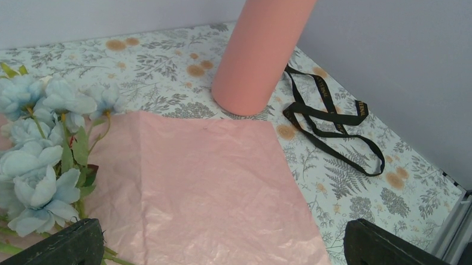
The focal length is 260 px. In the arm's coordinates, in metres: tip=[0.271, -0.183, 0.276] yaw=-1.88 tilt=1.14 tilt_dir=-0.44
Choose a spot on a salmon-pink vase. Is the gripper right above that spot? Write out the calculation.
Salmon-pink vase: pixel (273, 17)
Spot straight below the gripper: below the image
Offset right in the image ≈ 0.094 m
Offset up in the image ≈ 0.342 m
Image right, in the arm's axes = (cos(yaw), sin(yaw)) = (cos(-1.88), sin(-1.88)) = (-0.304, -0.953)
Image up, in the arm's axes = (-sin(yaw), cos(yaw)) = (0.953, -0.304)
Move = offset right · image right + offset up · image up = 0.094 · (-0.304, -0.953) + 0.342 · (0.953, -0.304) = (0.297, -0.194) m
New position = tip + move = (0.271, -0.183) + (0.297, -0.194) = (0.568, -0.377) m
Distance to move = √(0.297² + (-0.194)²) = 0.355 m
Lined up (within 0.02 m)? 0.355 ≥ 0.02, so no
